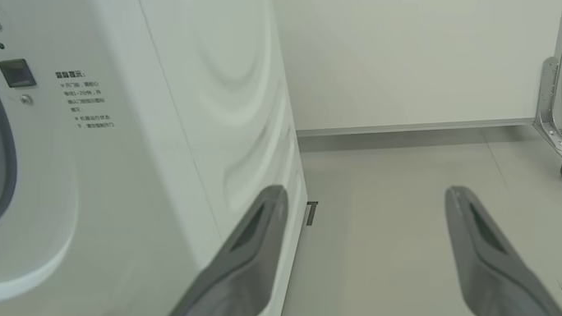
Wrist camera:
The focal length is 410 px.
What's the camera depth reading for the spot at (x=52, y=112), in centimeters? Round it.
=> 34 cm
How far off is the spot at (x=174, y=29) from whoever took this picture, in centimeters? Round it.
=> 39 cm
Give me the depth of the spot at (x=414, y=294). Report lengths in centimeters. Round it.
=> 66 cm
